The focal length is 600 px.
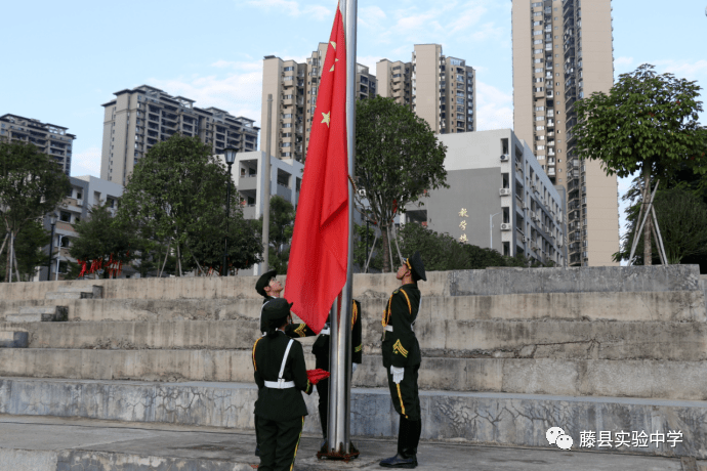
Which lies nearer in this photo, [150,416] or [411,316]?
[411,316]

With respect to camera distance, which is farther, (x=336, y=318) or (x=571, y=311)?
(x=571, y=311)

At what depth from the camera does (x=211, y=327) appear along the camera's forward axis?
11523 millimetres

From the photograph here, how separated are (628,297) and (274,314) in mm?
6948

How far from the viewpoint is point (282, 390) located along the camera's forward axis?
4961 millimetres

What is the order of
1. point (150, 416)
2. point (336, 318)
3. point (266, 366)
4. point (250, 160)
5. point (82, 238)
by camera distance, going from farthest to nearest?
1. point (250, 160)
2. point (82, 238)
3. point (150, 416)
4. point (336, 318)
5. point (266, 366)

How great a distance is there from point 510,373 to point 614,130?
730 cm

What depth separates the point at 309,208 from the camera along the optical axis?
618cm

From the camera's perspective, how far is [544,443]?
7055 mm

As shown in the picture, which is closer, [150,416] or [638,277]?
[150,416]

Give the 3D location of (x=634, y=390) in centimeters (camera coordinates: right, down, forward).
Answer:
(375, 207, 805)

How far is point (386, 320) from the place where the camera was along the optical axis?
6.26 m

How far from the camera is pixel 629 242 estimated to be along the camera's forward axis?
2683cm

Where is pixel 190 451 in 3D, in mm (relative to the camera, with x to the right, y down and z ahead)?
(-1701, 2245, 6289)

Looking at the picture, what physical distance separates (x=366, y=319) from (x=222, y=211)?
1900 cm

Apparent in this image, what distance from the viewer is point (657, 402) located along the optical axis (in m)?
7.10

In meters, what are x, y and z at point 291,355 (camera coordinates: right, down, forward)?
(-0.51, 1.00, 5.00)

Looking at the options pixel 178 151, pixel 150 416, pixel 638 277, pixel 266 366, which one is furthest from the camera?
pixel 178 151

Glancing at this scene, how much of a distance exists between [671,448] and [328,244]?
4324 millimetres

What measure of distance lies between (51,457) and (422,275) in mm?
4312

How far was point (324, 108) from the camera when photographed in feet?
20.8

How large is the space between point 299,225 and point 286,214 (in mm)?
44603

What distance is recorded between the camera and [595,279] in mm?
11008
